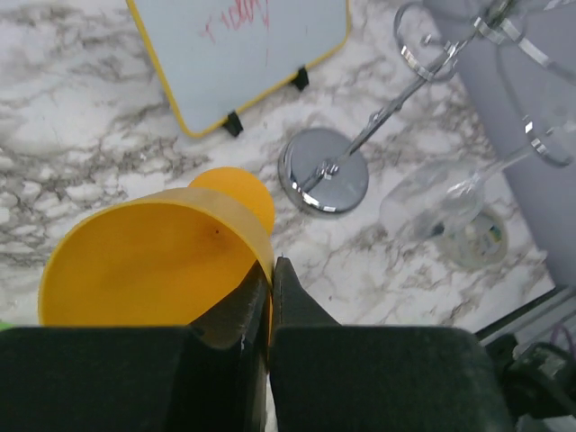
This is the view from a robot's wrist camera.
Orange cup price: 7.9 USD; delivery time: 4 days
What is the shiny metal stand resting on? The shiny metal stand is resting on a white and grey marbled surface.
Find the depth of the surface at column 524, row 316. ~0.619 metres
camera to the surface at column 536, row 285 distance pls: ~0.650 metres
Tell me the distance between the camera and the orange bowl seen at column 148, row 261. ~0.173 metres
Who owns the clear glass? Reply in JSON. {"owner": null, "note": "cannot tell from the photo"}
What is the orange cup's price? The orange cup's price is 7.9 USD.
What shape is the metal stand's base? The metal stand's base is round, like a disc.
